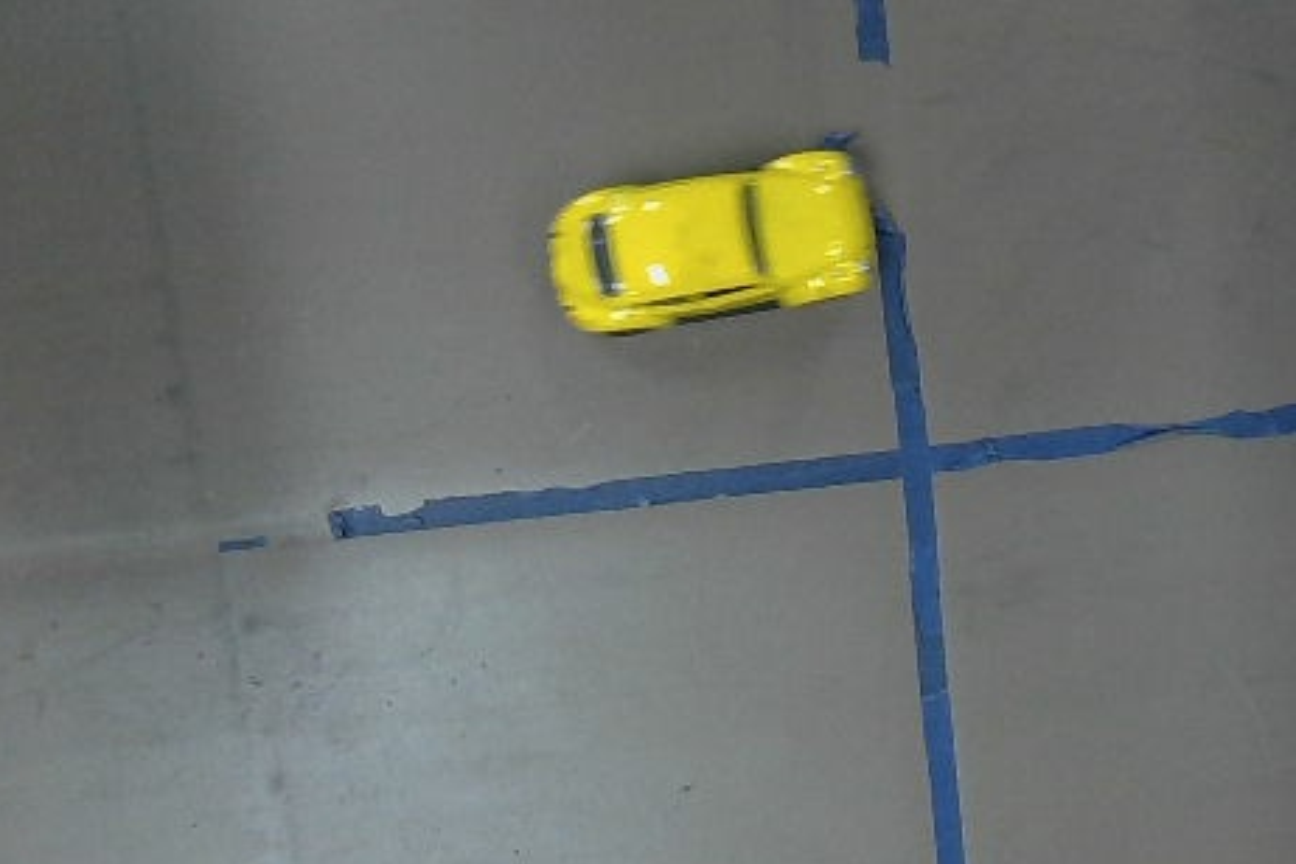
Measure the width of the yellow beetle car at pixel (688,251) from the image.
4 centimeters
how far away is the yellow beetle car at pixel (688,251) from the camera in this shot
43 centimeters
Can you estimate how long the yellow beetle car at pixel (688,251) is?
11 centimeters
